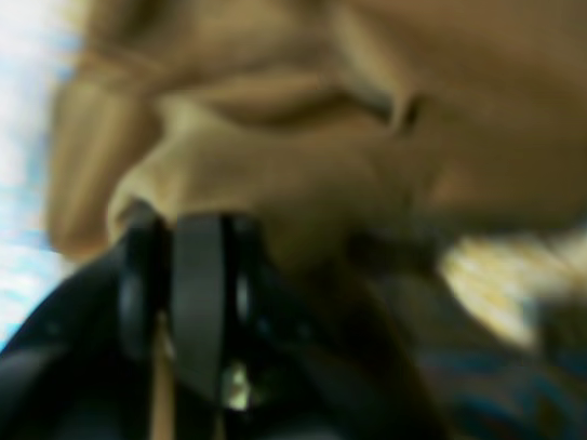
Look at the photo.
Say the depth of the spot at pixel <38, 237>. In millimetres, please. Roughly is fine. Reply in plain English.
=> Maybe 309 millimetres.
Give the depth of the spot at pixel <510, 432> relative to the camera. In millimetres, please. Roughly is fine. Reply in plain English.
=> Depth: 224 millimetres.
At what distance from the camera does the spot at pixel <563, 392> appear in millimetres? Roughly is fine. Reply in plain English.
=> Approximately 225 millimetres.
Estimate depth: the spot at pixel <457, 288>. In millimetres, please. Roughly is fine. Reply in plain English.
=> Estimated at 236 millimetres.
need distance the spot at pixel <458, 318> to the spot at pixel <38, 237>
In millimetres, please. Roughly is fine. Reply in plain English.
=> Estimated: 218 millimetres.
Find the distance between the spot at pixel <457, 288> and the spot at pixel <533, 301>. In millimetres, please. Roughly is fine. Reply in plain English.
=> Somewhere around 25 millimetres.
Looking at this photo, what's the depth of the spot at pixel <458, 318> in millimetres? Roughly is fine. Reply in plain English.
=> Looks like 234 millimetres.
